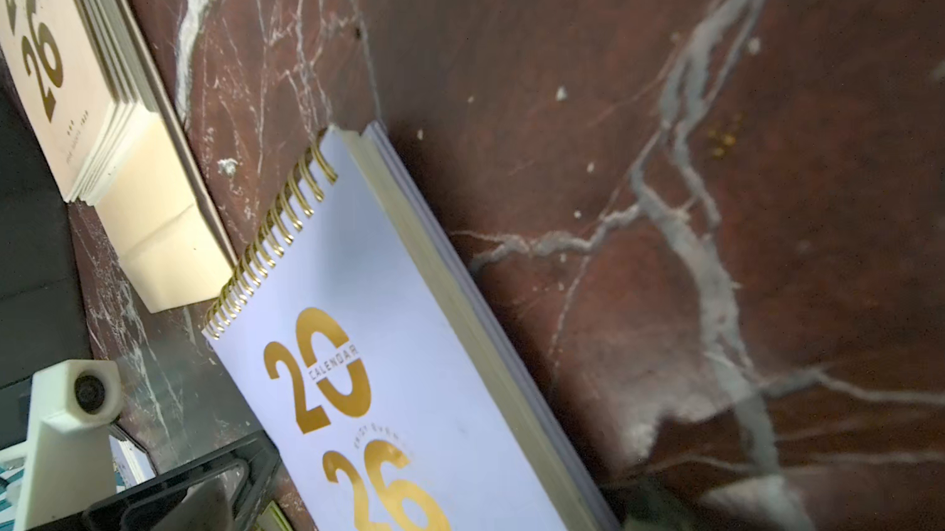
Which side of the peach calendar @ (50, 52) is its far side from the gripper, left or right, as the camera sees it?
left

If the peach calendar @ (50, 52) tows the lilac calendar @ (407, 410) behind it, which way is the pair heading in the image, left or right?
left

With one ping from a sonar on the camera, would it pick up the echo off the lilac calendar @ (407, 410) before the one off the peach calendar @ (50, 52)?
yes

